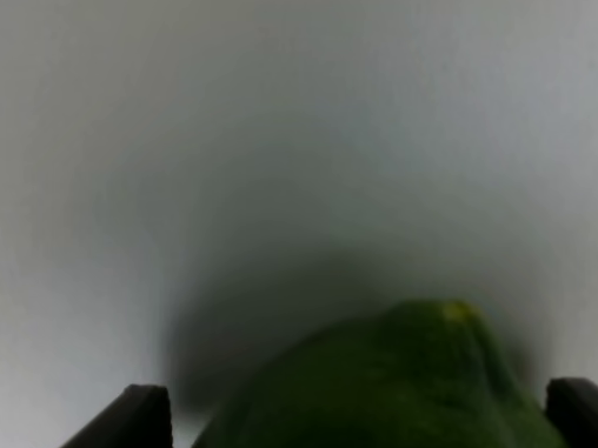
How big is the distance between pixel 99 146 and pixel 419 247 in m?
0.05

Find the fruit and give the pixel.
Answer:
(389, 422)

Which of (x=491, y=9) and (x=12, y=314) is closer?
(x=491, y=9)

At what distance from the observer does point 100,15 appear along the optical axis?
0.11 m

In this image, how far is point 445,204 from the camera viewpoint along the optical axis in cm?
11.0

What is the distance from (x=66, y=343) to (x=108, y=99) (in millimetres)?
42

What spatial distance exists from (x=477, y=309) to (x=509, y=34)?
0.135 ft

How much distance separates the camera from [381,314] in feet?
0.36

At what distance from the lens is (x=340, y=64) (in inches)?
4.12

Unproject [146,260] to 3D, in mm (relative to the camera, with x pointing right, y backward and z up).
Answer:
(-25, -117, -6)

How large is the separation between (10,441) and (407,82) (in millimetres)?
93

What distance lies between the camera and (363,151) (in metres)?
0.11

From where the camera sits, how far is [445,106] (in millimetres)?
105

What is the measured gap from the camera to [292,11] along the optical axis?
0.10 metres

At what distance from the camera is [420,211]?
110 mm

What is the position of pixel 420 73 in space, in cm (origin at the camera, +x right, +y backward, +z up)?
(1.8, -10.4, 2.2)
